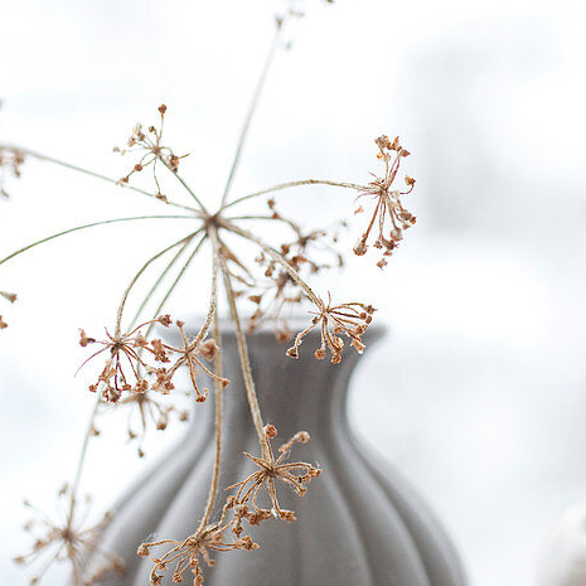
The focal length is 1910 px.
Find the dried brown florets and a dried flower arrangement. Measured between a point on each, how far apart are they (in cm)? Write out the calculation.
Dried brown florets: at (386, 201), depth ≈ 44.9 cm
Dried flower arrangement: at (164, 339), depth ≈ 51.5 cm
Offset in the image plane ≈ 6.7 cm
Depth offset = 51.5 - 44.9 = 6.6 cm
Distance = √(offset in the image plane² + depth offset²) = √(6.7² + 6.6²) = 9.4 cm
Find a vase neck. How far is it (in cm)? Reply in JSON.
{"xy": [289, 379], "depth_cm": 49.5}
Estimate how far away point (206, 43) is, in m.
0.63
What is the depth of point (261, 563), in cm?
48.2
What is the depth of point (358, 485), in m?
0.51
